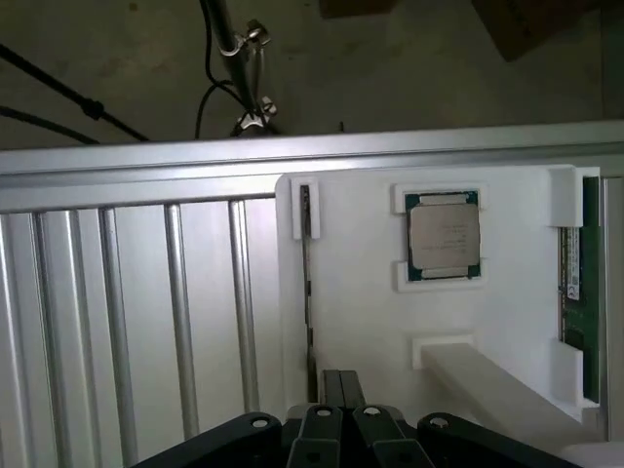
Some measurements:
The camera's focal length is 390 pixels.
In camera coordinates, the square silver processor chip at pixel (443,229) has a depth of 22.8 centimetres.
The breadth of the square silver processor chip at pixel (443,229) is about 4.2 centimetres.
